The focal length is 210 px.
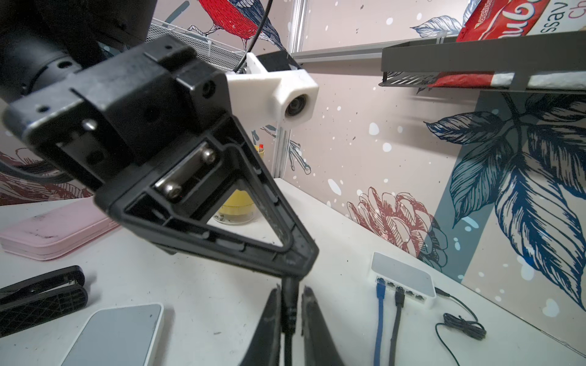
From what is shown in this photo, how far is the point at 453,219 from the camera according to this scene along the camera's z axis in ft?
1.465

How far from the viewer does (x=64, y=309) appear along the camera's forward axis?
0.771 feet

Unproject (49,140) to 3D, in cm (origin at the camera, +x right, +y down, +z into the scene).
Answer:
(-7.5, -1.1, 6.4)

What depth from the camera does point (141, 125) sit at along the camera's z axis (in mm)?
78

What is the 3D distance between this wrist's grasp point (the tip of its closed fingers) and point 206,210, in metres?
0.059

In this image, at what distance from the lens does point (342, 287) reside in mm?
344

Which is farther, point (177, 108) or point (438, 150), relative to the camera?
point (438, 150)

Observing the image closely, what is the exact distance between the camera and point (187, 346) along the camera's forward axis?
0.226m

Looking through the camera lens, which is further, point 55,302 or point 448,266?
point 448,266

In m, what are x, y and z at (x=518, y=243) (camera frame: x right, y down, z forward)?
(0.415, 0.110, 0.377)

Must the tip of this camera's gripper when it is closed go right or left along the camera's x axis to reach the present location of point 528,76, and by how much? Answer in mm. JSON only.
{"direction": "right", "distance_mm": 292}

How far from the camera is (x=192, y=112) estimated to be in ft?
0.293

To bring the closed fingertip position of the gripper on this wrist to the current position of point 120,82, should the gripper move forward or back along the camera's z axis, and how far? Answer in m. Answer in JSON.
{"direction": "back", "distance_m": 0.023}

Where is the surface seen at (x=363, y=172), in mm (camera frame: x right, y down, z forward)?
(208, -19, 598)

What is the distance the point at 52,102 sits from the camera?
0.063 metres

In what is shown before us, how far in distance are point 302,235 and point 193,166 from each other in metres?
0.058

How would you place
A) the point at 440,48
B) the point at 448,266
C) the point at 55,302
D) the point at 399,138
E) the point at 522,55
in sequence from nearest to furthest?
the point at 55,302 → the point at 522,55 → the point at 440,48 → the point at 448,266 → the point at 399,138

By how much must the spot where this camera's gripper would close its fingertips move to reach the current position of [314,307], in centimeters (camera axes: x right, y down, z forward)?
(1.0, -0.5, -1.6)

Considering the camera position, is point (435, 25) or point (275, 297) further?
point (435, 25)

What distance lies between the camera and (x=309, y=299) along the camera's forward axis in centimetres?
8.3

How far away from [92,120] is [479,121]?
0.565m

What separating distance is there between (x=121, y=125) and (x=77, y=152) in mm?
18

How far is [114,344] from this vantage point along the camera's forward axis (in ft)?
0.650

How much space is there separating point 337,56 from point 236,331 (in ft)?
2.063

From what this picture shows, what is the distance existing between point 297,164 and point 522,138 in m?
0.579

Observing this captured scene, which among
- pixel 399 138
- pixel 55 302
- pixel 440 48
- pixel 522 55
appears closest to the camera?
pixel 55 302

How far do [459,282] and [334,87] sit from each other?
57.0cm
